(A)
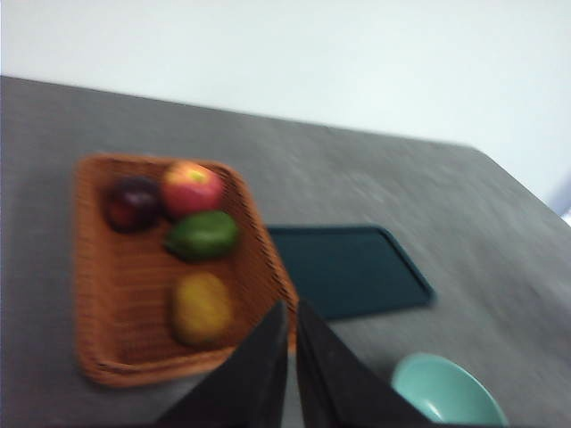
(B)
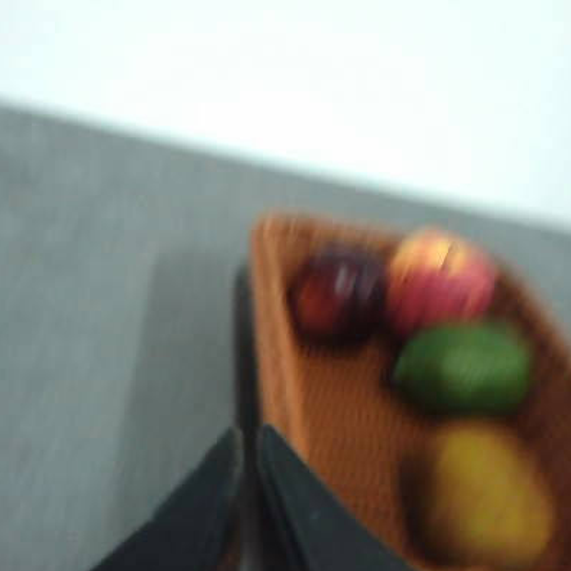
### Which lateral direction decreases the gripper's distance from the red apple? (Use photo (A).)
left

